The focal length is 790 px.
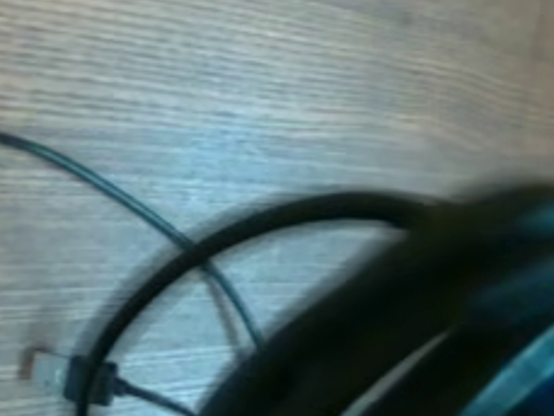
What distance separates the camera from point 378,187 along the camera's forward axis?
1.143 ft

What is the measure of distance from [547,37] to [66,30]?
0.259 metres

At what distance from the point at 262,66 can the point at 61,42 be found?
8.1 cm

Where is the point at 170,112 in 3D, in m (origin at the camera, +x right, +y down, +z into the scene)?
(-0.038, -0.033, 0.274)

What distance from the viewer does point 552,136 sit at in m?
0.427

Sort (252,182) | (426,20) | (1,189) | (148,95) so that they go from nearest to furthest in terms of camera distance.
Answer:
1. (1,189)
2. (148,95)
3. (252,182)
4. (426,20)

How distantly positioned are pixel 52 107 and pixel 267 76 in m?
0.088

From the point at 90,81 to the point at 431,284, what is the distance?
186 mm

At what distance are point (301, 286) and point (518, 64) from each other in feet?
0.530

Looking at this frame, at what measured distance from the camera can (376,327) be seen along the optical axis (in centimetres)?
8.9

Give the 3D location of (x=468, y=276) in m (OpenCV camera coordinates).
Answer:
(0.021, 0.008, 0.092)

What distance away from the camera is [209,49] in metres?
0.280

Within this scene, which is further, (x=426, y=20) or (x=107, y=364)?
(x=426, y=20)

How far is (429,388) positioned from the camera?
0.088 meters

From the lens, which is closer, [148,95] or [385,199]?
[148,95]

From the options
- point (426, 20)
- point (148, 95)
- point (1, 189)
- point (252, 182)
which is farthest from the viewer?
point (426, 20)

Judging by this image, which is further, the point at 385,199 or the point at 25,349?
the point at 385,199

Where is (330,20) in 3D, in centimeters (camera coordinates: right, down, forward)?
(1.9, -7.3, 31.5)

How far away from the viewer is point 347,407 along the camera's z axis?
0.086 meters

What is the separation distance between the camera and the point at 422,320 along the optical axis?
0.296 feet

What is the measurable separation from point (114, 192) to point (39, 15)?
6.2 cm

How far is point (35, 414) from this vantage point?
257 millimetres

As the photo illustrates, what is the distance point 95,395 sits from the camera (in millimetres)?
271
